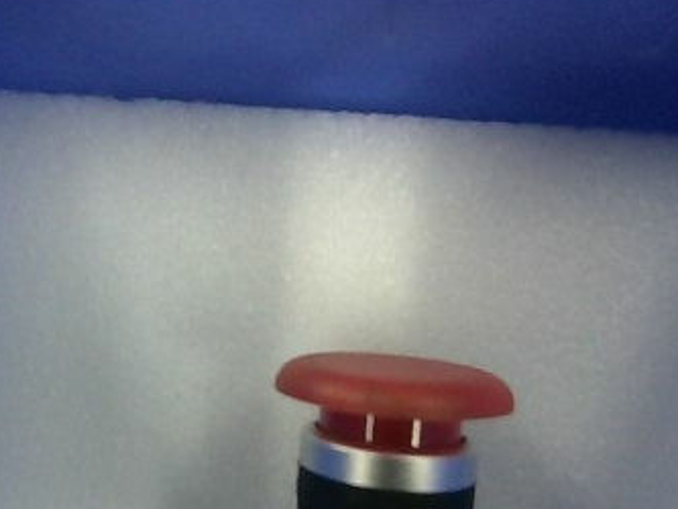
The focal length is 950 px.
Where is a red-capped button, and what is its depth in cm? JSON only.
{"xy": [381, 402], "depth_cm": 14.7}
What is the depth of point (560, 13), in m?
0.150
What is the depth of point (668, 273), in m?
0.172
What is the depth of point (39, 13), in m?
0.163
